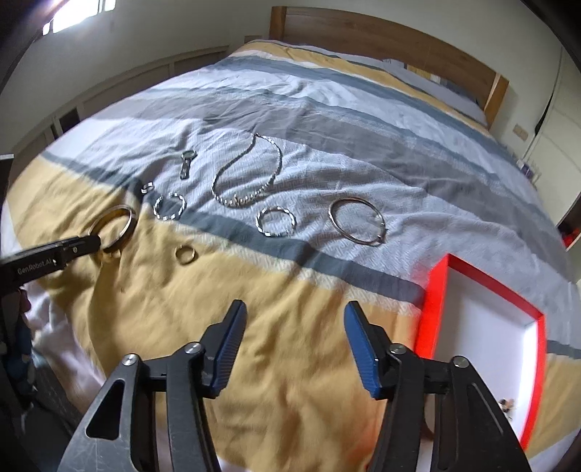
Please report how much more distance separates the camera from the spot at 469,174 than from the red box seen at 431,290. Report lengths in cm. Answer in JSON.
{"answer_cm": 17.9}
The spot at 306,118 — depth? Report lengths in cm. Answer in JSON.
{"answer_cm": 38.3}
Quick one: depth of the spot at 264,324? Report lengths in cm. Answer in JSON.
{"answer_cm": 15.8}
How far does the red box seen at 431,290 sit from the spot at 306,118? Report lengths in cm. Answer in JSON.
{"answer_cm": 37.0}
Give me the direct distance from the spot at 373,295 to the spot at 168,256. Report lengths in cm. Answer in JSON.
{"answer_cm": 19.0}
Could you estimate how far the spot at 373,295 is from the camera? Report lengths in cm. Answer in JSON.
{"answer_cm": 18.5}
